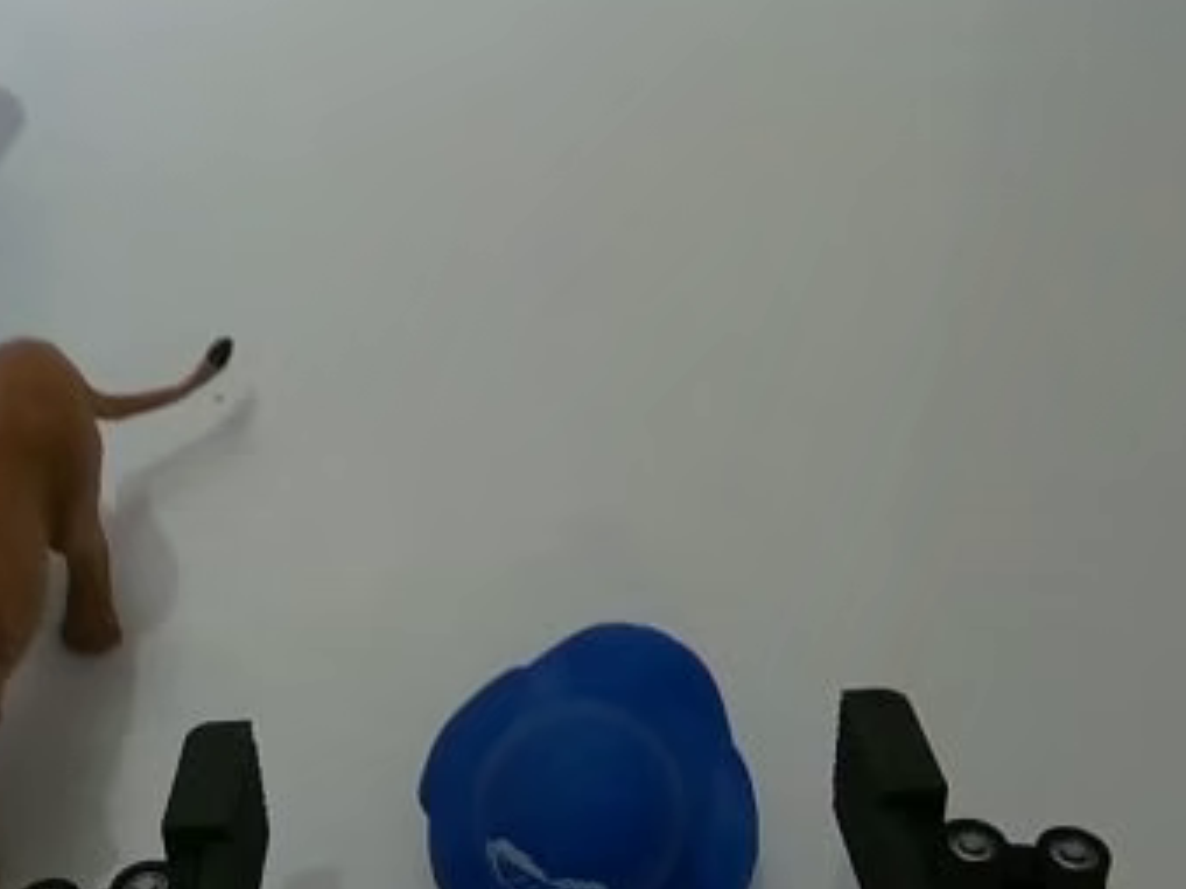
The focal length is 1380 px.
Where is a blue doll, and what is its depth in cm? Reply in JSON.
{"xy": [586, 799], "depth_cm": 16.4}
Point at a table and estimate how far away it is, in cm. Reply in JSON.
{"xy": [970, 85], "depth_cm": 32.8}
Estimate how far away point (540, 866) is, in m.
0.16
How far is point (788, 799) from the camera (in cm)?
21.0
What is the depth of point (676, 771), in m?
0.17
